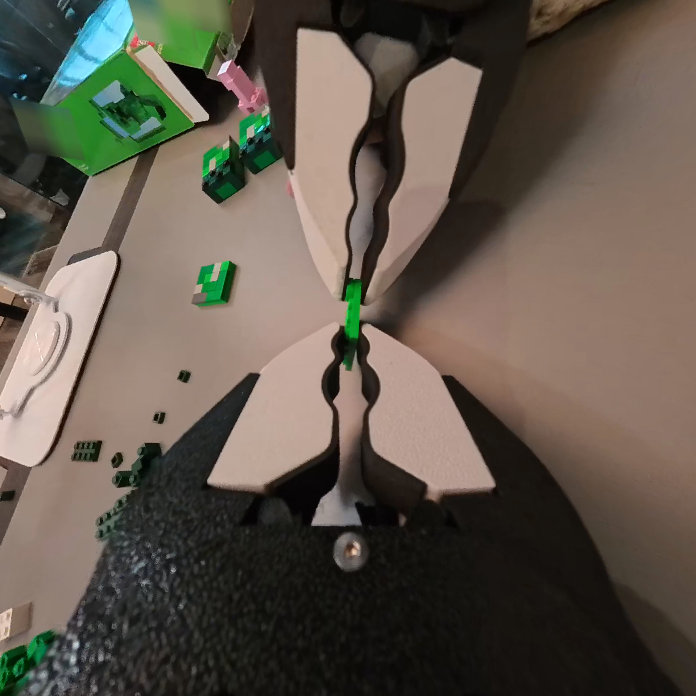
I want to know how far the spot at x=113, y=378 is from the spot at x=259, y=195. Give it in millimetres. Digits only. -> 201
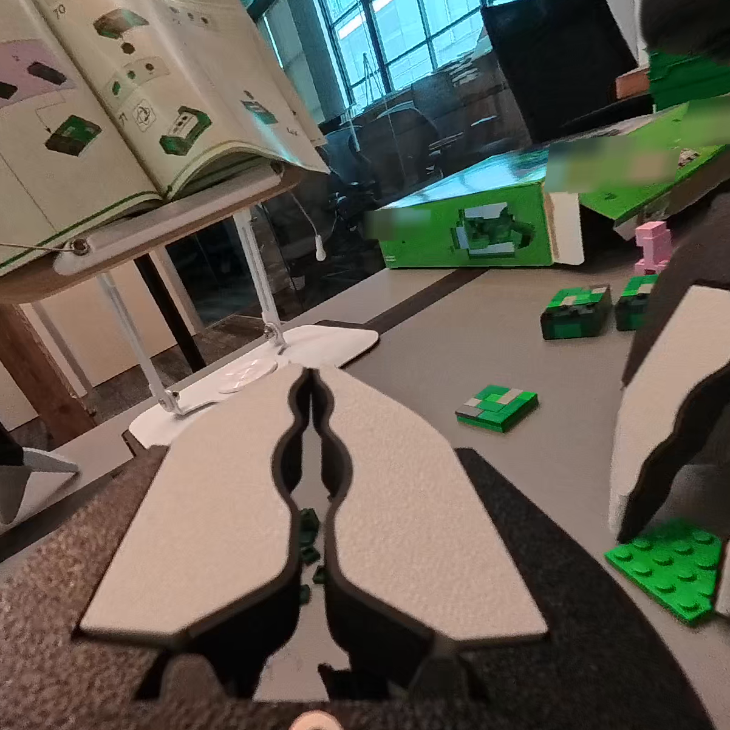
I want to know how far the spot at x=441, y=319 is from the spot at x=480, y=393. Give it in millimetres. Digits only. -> 159
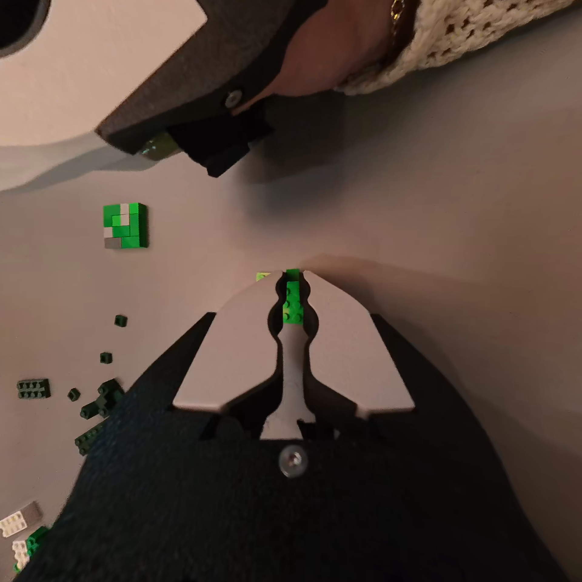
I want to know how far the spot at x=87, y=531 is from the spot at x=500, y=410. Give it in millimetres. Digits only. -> 178
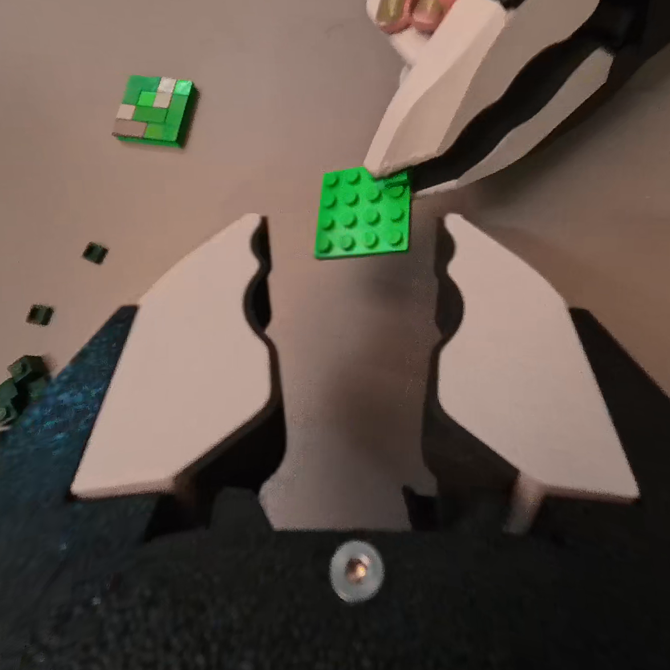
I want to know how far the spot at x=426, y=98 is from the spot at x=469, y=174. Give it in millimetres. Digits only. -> 34
